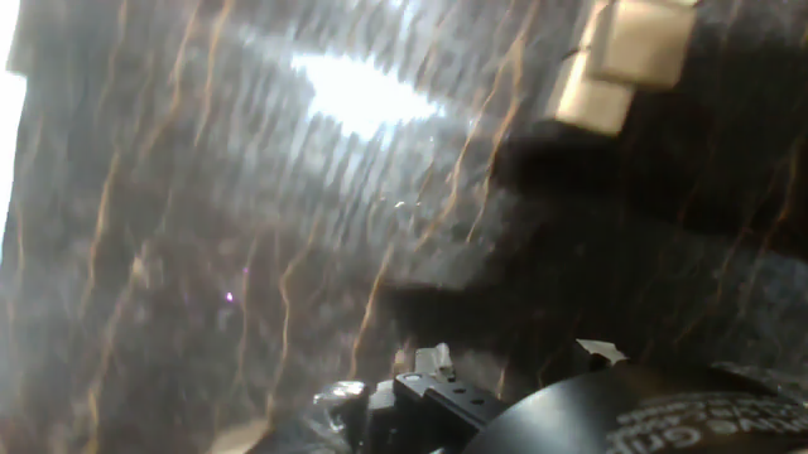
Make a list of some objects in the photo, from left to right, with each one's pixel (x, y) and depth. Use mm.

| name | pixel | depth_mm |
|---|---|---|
| wooden block | [580, 101] | 254 |
| wooden block | [644, 44] | 220 |

